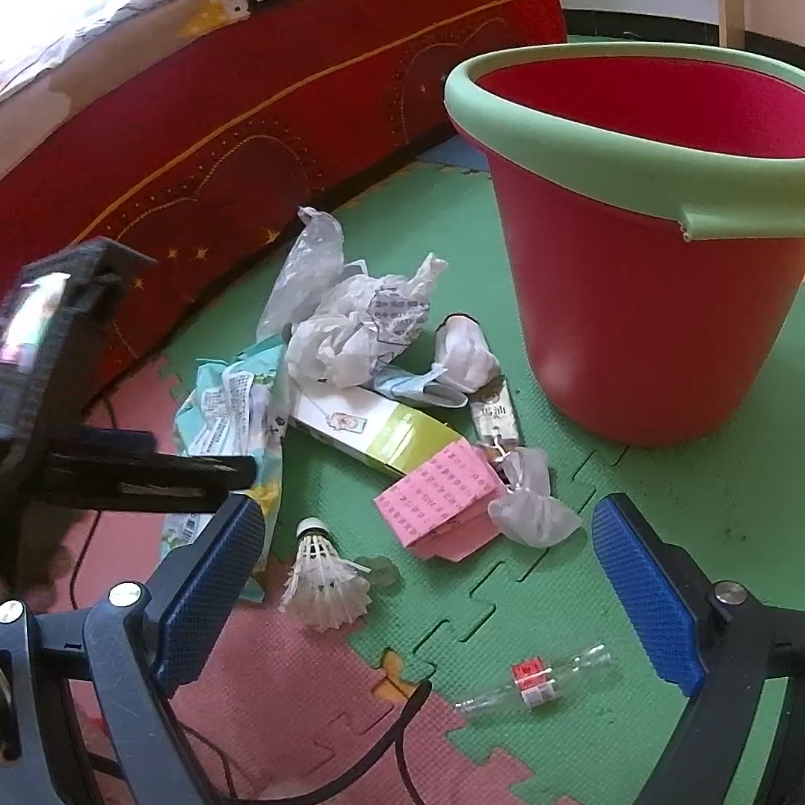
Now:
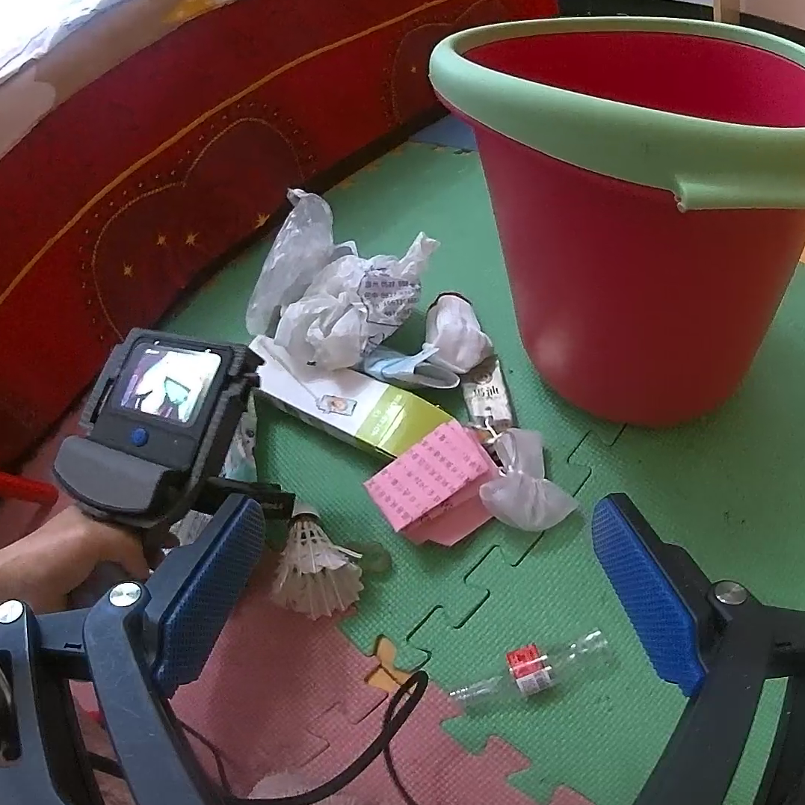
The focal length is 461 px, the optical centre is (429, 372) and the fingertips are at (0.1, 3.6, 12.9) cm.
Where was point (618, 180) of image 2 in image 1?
[624, 210]
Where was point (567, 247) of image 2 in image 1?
[575, 272]
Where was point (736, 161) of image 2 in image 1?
[740, 192]
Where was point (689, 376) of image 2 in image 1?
[691, 397]
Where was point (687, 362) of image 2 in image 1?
[689, 384]
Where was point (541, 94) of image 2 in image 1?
[550, 124]
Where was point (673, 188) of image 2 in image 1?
[679, 219]
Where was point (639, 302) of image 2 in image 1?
[644, 326]
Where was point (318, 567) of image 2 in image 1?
[327, 581]
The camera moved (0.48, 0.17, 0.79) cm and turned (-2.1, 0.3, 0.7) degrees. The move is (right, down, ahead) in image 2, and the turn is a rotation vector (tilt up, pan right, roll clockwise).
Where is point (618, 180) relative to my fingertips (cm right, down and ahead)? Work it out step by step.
In image 1: (624, 210)
Lens distortion: too large to triangulate
Estimated depth ≈ 16.4 cm
Right of the camera ≈ 7.7 cm
Down from the camera ≈ -7.8 cm
Offset = (right, down, depth) − fingertips = (7.7, -7.8, 16.4) − (0.1, 3.6, 12.9) = (7.6, -11.4, 3.5) cm
If I closed now, would that point be between the fingertips? no
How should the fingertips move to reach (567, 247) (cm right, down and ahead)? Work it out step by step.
In image 1: (575, 272)
Lens distortion: small
Without the rotation = (575, 272) rotated by (2.1, -0.3, -0.7) degrees = (572, 253)
Disparity in y = 253 − 247 = 6 px, too small to triangulate
Estimated depth ≈ 22.8 cm
Right of the camera ≈ 7.2 cm
Down from the camera ≈ -6.6 cm
Offset = (right, down, depth) − fingertips = (7.2, -6.6, 22.8) − (0.1, 3.6, 12.9) = (7.1, -10.2, 9.9) cm
If I closed now, would that point be between the fingertips? no
